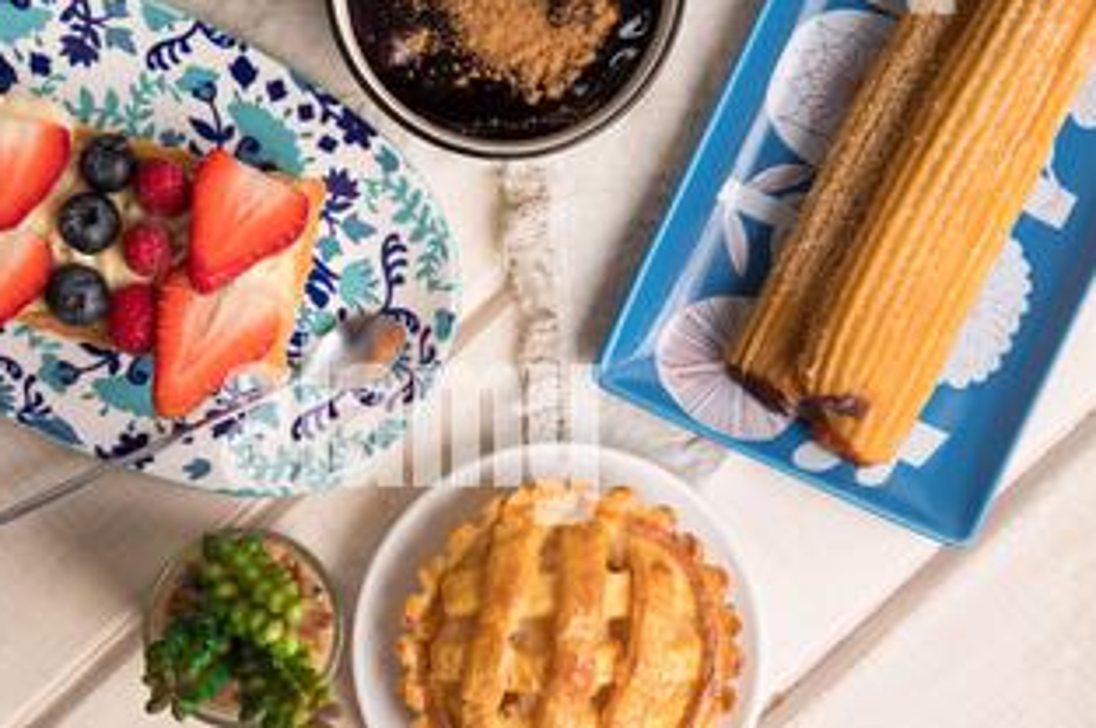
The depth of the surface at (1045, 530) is 849 millimeters.
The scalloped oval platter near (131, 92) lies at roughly 808 millimeters from the camera.
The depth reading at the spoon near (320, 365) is 812 millimeters.
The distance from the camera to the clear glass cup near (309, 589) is 815 millimeters.
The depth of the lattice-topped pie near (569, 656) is 789 millimeters.
